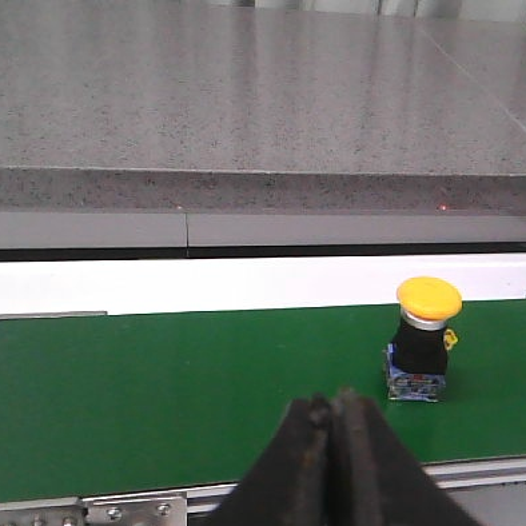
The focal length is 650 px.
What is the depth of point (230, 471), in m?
0.354
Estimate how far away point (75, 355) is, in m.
0.417
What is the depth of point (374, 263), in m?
0.659
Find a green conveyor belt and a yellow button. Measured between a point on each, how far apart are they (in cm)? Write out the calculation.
Green conveyor belt: at (98, 403), depth ≈ 38.5 cm
Yellow button: at (430, 299), depth ≈ 37.8 cm
Offset in the image plane ≈ 20.3 cm
Depth offset = 38.5 − 37.8 = 0.7 cm
Straight-line distance = √(offset in the image plane² + depth offset²) = √(20.3² + 0.7²) = 20.3 cm
